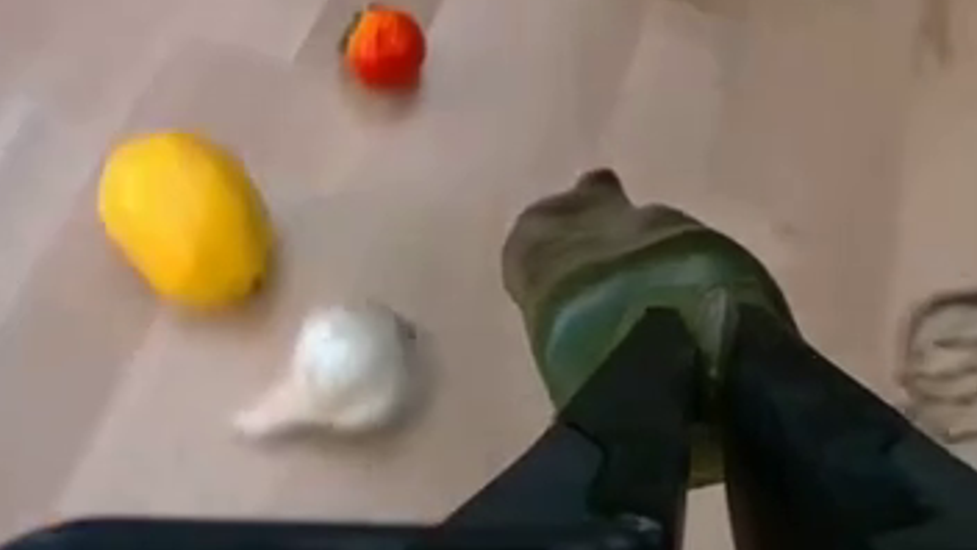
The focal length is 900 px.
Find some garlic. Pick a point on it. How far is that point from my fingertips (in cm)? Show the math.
Where the fingertips would meet: at (685, 355), depth ≈ 11.0 cm
Garlic: at (342, 370), depth ≈ 29.1 cm
Forward = object depth - fingertip depth = 29.1 - 11.0 = 18.1 cm
Right of the fingertips ≈ -9.4 cm
Down from the fingertips ≈ 3.7 cm
Straight-line distance = sqrt(forward^2 + right^2 + down^2) = sqrt(18.1^2 + (-9.4)^2 + 3.7^2) = 20.7 cm
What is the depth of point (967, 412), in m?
0.38
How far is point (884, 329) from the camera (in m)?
0.39
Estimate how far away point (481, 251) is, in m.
0.37
